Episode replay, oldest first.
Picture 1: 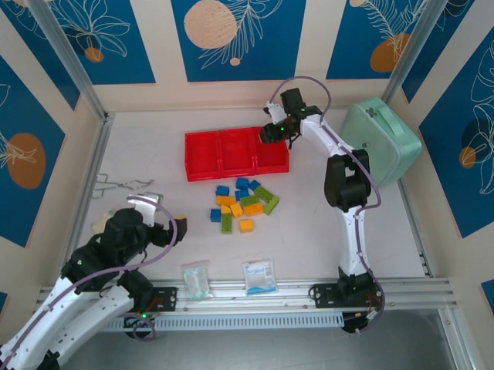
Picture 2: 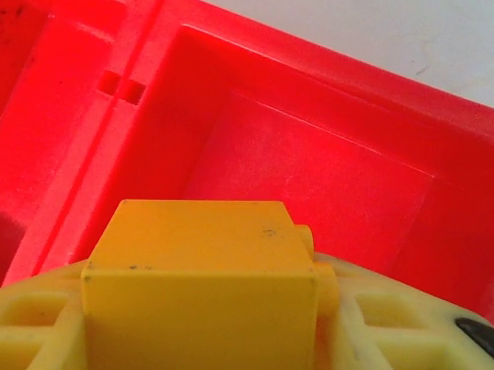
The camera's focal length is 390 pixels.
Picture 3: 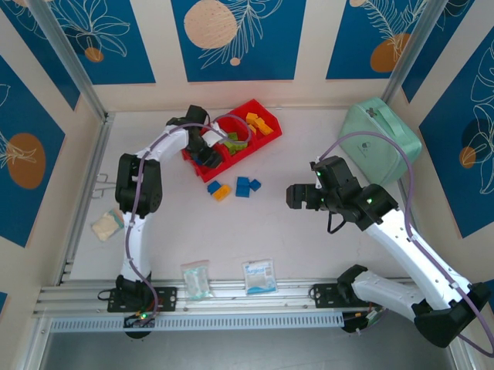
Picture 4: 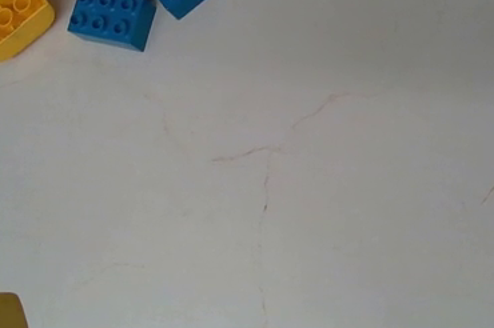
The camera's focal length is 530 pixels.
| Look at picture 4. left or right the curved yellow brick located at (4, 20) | Left |
